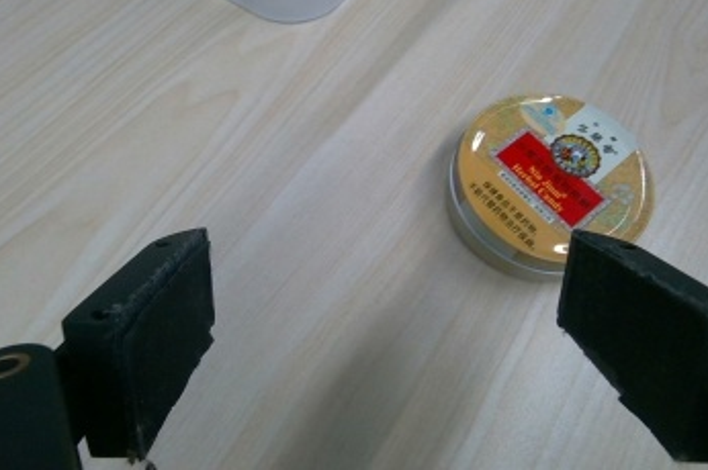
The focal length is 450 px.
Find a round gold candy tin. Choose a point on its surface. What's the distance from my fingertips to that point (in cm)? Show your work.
Where the fingertips would meet: pixel (385, 254), depth: about 11.4 cm
Round gold candy tin: pixel (547, 166), depth: about 16.0 cm
Forward = object depth - fingertip depth = 16.0 - 11.4 = 4.6 cm
Right of the fingertips: about 6.2 cm
Down from the fingertips: about -2.9 cm
Distance = sqrt(forward^2 + right^2 + down^2) = sqrt(4.6^2 + 6.2^2 + (-2.9)^2) = 8.2 cm
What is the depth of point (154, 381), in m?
0.07
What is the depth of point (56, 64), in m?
0.20
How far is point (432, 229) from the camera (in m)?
0.17
